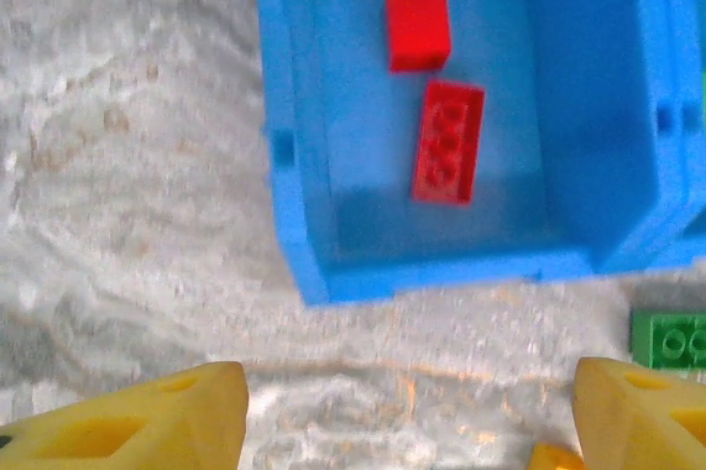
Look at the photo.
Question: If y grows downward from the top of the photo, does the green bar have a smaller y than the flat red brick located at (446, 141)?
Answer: no

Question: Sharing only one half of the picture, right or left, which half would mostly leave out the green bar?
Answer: left

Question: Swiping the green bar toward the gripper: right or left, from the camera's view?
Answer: left

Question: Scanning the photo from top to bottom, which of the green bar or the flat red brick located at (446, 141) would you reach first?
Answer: the flat red brick

